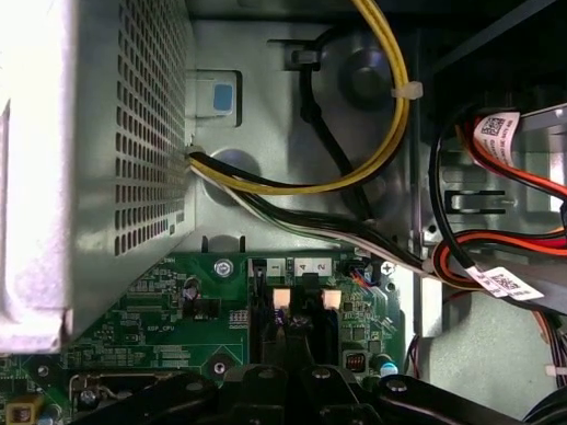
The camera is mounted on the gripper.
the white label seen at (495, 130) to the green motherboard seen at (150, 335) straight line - 6in
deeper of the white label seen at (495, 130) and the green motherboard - the green motherboard
